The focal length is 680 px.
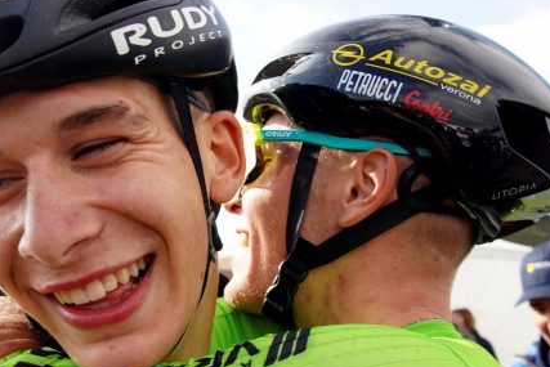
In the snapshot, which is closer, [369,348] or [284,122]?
[369,348]

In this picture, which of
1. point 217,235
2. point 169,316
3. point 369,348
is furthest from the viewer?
point 217,235

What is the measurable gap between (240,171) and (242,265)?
452mm

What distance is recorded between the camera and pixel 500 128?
7.67 feet

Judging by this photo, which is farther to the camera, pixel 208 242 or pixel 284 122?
pixel 284 122

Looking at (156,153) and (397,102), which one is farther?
(397,102)

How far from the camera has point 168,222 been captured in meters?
1.74

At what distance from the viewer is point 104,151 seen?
67.0 inches

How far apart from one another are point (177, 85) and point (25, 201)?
562 millimetres

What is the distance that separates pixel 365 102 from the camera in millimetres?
2350

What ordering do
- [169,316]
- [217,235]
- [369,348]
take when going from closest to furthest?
[369,348] < [169,316] < [217,235]

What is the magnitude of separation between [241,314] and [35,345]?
95 cm

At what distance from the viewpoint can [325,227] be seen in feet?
7.69

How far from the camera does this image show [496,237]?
2698mm

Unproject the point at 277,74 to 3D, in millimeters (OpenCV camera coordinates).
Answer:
(5, -406, 2594)

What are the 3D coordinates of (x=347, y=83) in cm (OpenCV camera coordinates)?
(24, -34, 238)

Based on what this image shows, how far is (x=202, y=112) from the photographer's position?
6.89ft

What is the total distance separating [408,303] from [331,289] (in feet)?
0.88

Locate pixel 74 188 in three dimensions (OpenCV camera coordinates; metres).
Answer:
(-0.49, 0.01, 1.63)

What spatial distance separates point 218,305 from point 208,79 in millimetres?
958

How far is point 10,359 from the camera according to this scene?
1.56 m

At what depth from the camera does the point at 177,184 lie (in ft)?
5.91

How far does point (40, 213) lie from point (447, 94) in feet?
4.57
